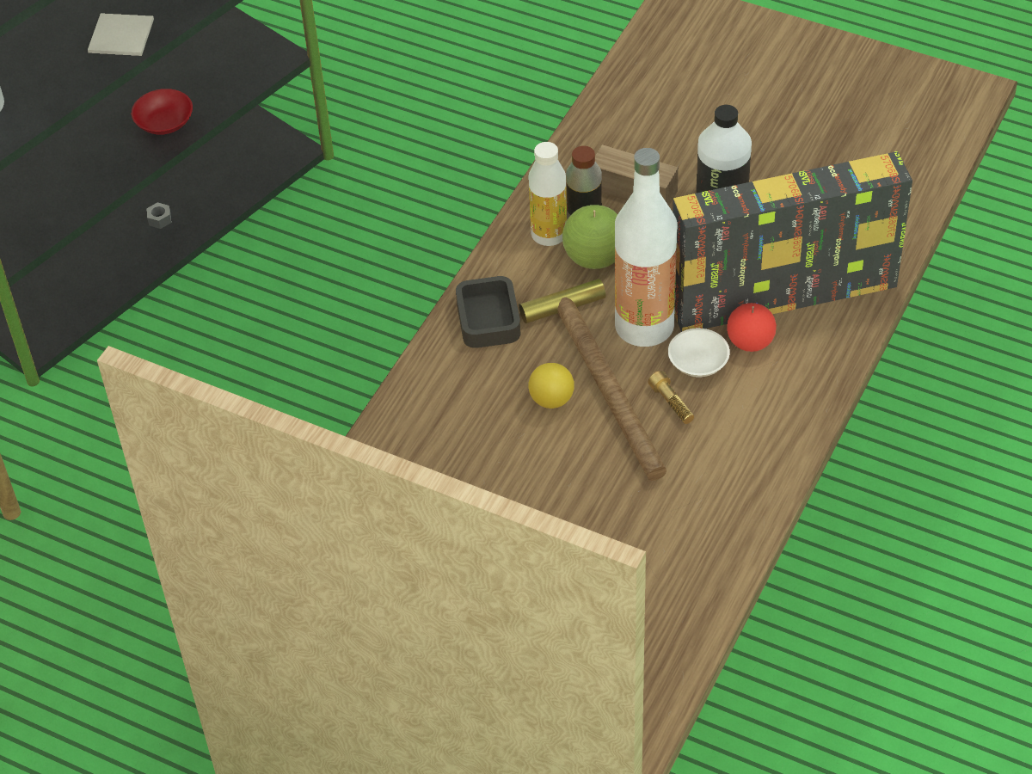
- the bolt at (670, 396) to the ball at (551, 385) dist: 0.15 meters
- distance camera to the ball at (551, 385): 2.69 meters
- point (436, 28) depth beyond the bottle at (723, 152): 1.28 meters
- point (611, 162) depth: 2.93 meters
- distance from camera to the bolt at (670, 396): 2.71 meters
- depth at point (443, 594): 2.12 meters
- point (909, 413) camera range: 3.48 meters
